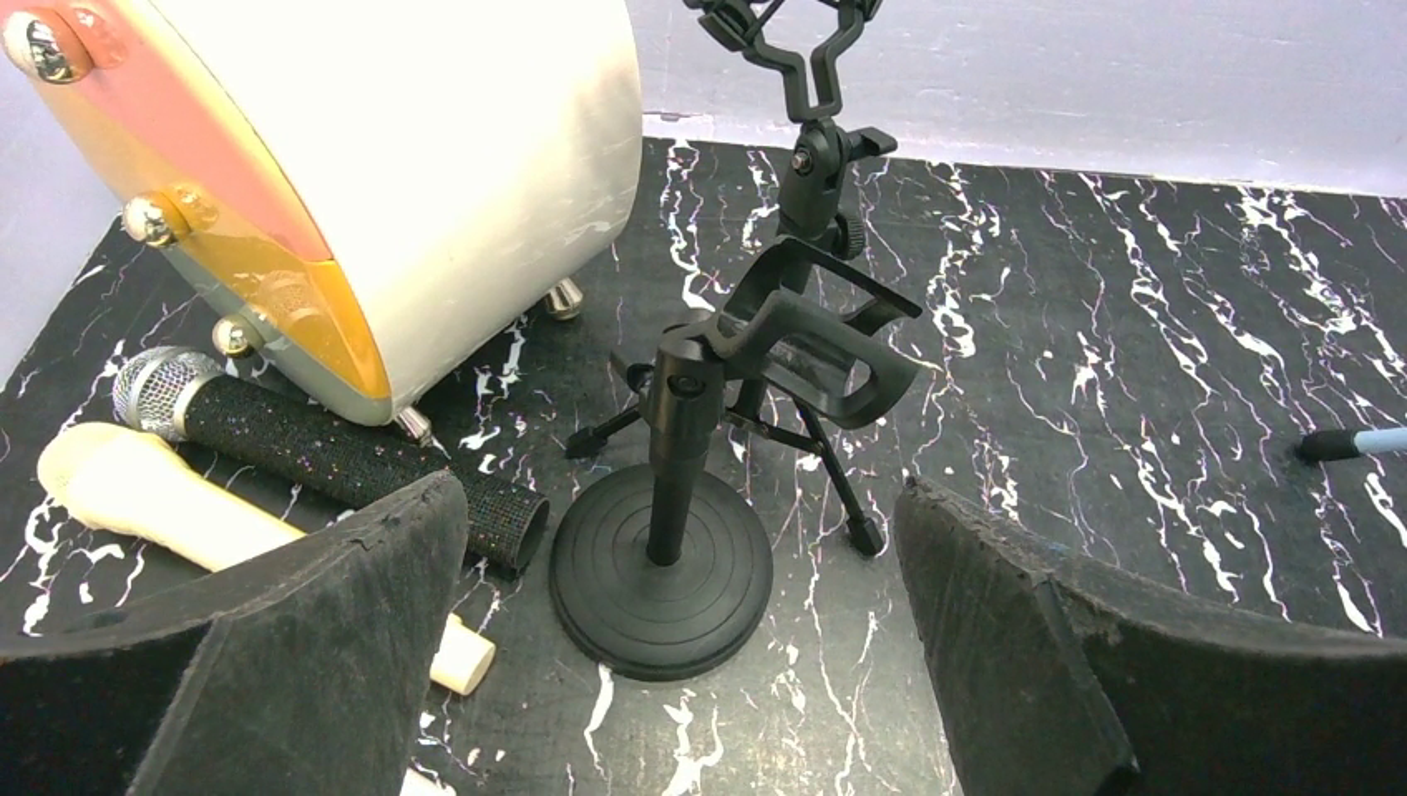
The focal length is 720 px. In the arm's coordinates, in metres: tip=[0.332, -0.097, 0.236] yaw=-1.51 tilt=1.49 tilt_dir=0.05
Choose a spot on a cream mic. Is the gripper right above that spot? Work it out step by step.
Cream mic: pixel (115, 473)
Spot straight below the gripper: (639, 717)
Error right in the picture ≈ -0.249 m
Error up in the picture ≈ 0.091 m
Picture right, in the arm's axes = (cos(yaw), sin(yaw)) = (cos(-1.51), sin(-1.51)) = (0.061, -0.998)
Picture up, in the arm's axes = (-sin(yaw), cos(yaw)) = (0.998, 0.061)
Move = error right * picture right + error up * picture up = -0.249 * (0.061, -0.998) + 0.091 * (0.998, 0.061) = (0.076, 0.254) m
Goal = tip + move = (0.332, -0.097) + (0.076, 0.254) = (0.408, 0.157) m
Distance to move = sqrt(0.076^2 + 0.254^2) = 0.265 m
Lined up (within 0.02 m)? 0.265 >= 0.02, so no
